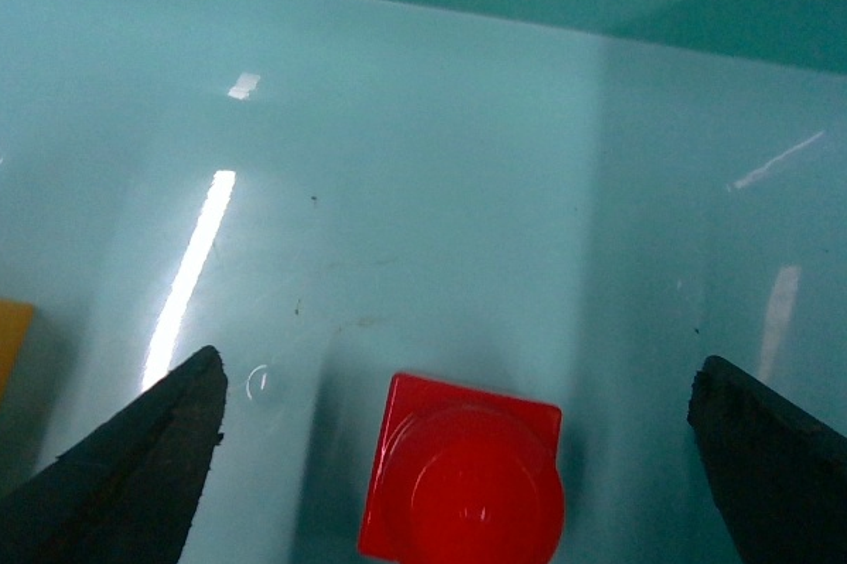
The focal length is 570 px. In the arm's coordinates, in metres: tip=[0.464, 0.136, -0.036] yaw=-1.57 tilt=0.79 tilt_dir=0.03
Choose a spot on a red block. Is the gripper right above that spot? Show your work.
Red block: at (464, 489)
Where the gripper would land: (452, 369)
Offset right in the picture: about 0.001 m
Offset up in the picture: about -0.017 m
Picture right, in the arm's axes = (cos(yaw), sin(yaw)) = (cos(-1.57), sin(-1.57)) = (0.001, -1.000)
Picture up, in the arm's axes = (-sin(yaw), cos(yaw)) = (1.000, 0.001)
Move = offset right * picture right + offset up * picture up = 0.001 * (0.001, -1.000) + (-0.017) * (1.000, 0.001) = (-0.017, -0.001) m
Target = tip + move = (0.464, 0.136) + (-0.017, -0.001) = (0.447, 0.135) m
Distance to move = sqrt((-0.017)^2 + (-0.001)^2) = 0.017 m
Lined up (within 0.02 m)? 0.017 < 0.02, so yes
